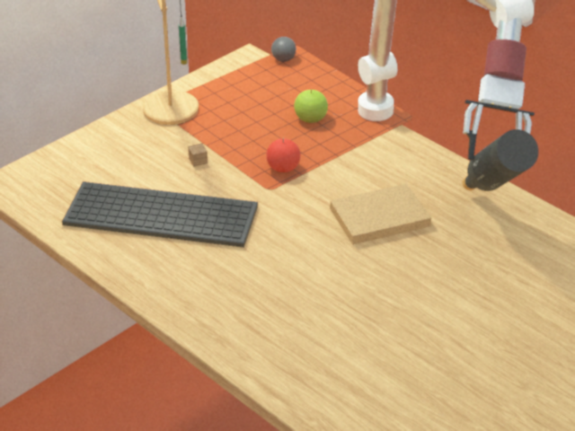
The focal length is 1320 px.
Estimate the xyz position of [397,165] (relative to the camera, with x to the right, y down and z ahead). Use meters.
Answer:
(0.224, -0.102, 2.697)

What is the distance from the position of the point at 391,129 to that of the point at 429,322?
59.7cm

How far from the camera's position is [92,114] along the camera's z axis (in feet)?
10.36

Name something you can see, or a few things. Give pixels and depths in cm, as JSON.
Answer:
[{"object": "block", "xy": [198, 154], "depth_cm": 268.1}, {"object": "keyboard", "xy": [162, 214], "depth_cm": 254.6}]

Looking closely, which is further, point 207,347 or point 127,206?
point 127,206

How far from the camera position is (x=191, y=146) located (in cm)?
269.6

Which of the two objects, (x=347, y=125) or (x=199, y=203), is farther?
(x=347, y=125)

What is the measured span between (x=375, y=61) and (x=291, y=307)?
63.9 centimetres

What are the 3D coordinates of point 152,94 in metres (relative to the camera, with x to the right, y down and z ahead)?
(-0.297, -0.265, 2.906)

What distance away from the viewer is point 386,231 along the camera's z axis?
8.227 feet

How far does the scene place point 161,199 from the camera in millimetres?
2582

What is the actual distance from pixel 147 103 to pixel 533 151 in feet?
3.00

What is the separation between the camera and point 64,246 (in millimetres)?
2497

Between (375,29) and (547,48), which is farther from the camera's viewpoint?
(547,48)

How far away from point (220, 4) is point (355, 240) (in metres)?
2.71

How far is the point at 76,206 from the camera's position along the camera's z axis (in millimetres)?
2570

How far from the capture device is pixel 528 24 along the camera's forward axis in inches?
192.66

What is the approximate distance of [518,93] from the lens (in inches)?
97.55
